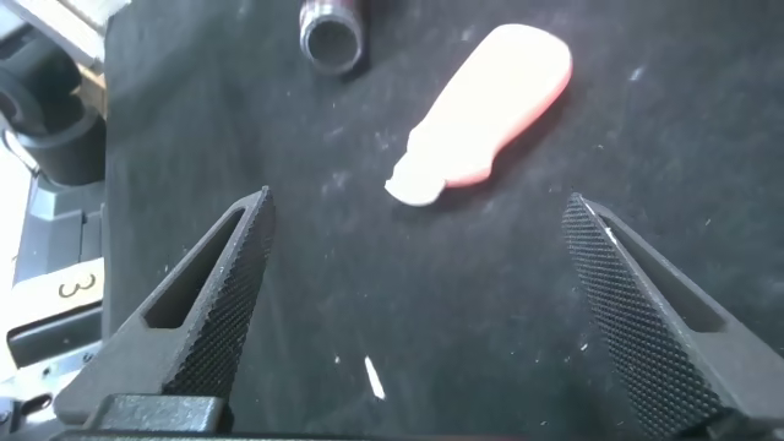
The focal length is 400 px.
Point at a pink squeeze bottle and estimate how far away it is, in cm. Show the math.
Location: (495, 104)
Endpoints: (405, 202), (549, 35)
Apparent span = sqrt((549 - 405)^2 + (202 - 35)^2) = 221 px
Actual span ≈ 12.0 cm
Depth = focal length * actual span / apparent span = 400 * 12.0 / 221 = 21.7 cm
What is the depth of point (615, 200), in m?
0.19
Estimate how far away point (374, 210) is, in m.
0.25
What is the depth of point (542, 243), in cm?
19.5
